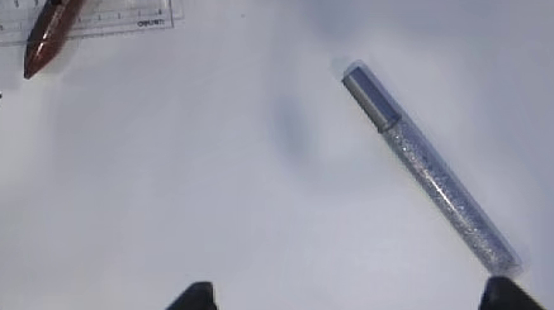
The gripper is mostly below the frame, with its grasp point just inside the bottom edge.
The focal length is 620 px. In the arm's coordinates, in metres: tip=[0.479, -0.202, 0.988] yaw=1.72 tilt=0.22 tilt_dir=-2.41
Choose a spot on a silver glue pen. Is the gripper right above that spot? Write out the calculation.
Silver glue pen: at (402, 134)
Going straight down, the gripper lands at: (382, 128)
Error right in the image ≈ 0.010 m
Error up in the image ≈ -0.003 m
Image right, in the arm's axes = (cos(yaw), sin(yaw)) = (cos(1.72), sin(1.72)) = (-0.149, 0.989)
Image up, in the arm's axes = (-sin(yaw), cos(yaw)) = (-0.989, -0.149)
Move = error right · image right + error up · image up = 0.010 · (-0.149, 0.989) + (-0.003) · (-0.989, -0.149) = (0.001, 0.010) m
Target = tip + move = (0.479, -0.202) + (0.001, 0.010) = (0.480, -0.192) m
Length of the move = √(0.001² + 0.010²) = 0.010 m
Lined up (within 0.02 m)? 0.010 < 0.02, so yes
